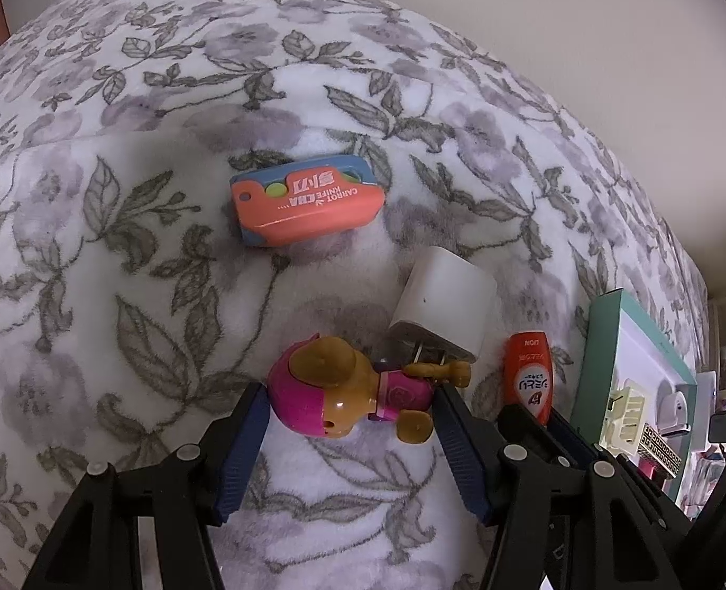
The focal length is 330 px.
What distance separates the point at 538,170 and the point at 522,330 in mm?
138

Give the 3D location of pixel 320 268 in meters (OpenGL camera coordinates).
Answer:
(-0.020, 0.013, -0.155)

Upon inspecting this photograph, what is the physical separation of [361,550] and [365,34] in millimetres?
375

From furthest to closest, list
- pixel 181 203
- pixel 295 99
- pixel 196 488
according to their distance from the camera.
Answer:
pixel 295 99
pixel 181 203
pixel 196 488

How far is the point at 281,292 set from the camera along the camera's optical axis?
0.147m

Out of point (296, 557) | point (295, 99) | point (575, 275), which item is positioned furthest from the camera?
point (575, 275)

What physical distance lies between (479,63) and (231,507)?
38.6 centimetres

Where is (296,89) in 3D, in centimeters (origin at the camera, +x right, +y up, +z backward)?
(-4.3, 13.9, -18.4)

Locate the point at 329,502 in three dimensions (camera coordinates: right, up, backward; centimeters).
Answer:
(-1.5, -9.5, -12.6)

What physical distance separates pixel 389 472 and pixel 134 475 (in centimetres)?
11.3

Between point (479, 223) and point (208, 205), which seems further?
point (479, 223)

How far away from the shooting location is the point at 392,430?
0.471 ft

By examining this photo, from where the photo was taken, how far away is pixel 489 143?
21.3cm

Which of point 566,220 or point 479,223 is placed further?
point 566,220

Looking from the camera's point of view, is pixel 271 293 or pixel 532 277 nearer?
pixel 271 293

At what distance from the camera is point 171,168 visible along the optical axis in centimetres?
14.5

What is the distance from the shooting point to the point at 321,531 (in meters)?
0.121

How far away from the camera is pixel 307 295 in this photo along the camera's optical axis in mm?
150

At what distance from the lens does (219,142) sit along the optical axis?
153mm

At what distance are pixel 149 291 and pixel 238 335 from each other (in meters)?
0.050

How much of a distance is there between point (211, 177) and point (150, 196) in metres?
0.035

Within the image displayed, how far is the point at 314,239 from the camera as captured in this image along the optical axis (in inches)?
6.24

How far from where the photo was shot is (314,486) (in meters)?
0.127
